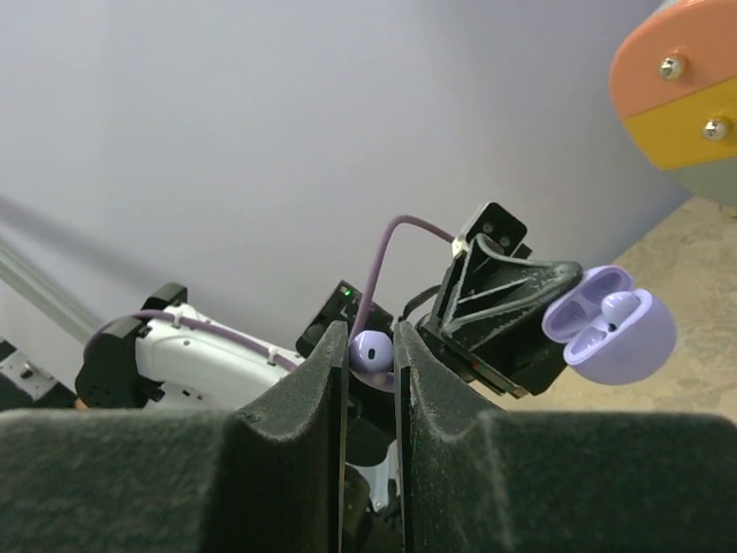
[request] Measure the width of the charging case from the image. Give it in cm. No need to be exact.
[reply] 5 centimeters
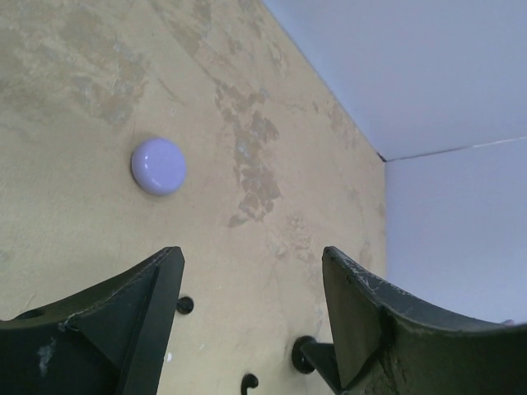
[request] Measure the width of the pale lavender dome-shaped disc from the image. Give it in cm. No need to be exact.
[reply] 5 centimeters
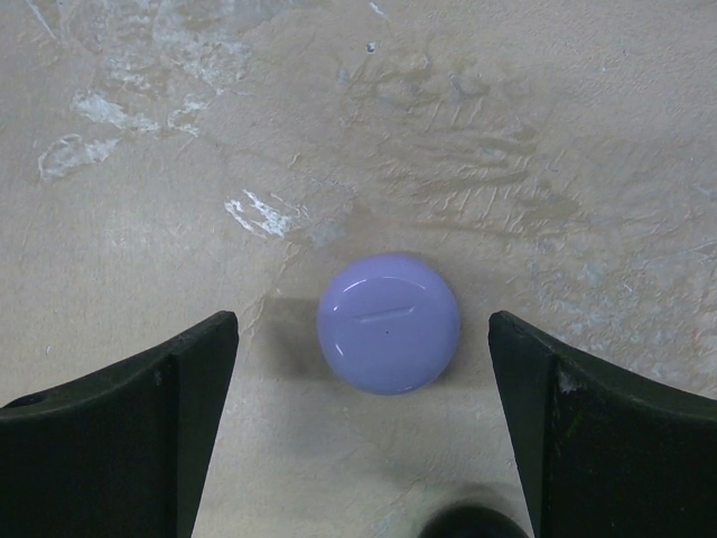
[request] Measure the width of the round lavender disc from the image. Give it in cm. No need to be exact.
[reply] 5 centimeters
